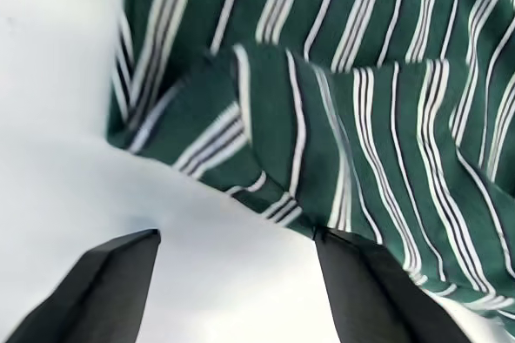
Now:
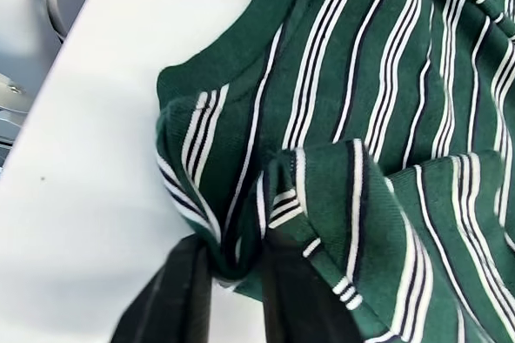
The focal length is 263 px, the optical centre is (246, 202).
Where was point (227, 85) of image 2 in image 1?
out of view
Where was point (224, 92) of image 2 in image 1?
out of view
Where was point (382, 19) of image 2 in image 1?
out of view
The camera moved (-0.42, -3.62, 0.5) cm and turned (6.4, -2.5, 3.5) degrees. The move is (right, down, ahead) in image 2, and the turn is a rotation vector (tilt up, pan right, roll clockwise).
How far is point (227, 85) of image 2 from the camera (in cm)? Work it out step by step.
Same point in image 1: out of view, so can't triangulate
Estimated depth ≈ 11.4 cm
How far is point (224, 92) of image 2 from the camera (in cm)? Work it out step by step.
Same point in image 1: out of view, so can't triangulate
Estimated depth ≈ 11.2 cm
